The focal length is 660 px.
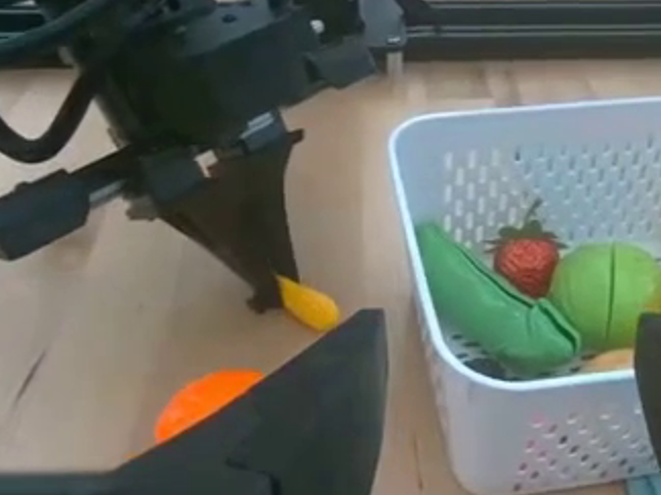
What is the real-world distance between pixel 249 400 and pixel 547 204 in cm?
26.9

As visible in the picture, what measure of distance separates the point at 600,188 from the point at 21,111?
0.388m

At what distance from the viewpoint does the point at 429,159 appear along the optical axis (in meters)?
0.294

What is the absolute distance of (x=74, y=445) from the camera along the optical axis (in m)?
0.285

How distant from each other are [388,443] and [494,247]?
0.107 metres

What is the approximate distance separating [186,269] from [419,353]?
0.427 ft

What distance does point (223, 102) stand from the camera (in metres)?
0.252

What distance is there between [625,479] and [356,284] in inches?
6.19

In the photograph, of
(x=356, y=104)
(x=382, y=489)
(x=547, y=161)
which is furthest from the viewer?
(x=356, y=104)

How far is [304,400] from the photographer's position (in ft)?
0.251

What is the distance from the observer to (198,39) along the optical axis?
25.1cm

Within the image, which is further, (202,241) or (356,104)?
(356,104)

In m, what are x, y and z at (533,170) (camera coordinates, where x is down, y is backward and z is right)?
(-0.037, -0.305, 0.097)

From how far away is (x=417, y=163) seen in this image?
292 millimetres

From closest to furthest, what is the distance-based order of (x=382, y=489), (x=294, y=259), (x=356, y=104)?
(x=382, y=489), (x=294, y=259), (x=356, y=104)

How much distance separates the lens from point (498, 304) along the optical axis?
0.905 ft

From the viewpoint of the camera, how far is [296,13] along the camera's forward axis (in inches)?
10.00

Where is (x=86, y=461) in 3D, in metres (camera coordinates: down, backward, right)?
(0.084, -0.279, -0.093)

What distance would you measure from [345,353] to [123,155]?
0.711 ft

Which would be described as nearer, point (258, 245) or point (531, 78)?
point (258, 245)

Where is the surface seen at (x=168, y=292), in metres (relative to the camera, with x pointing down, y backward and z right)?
(0.022, -0.345, -0.078)

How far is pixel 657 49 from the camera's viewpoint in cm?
49.5

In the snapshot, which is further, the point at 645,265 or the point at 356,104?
the point at 356,104
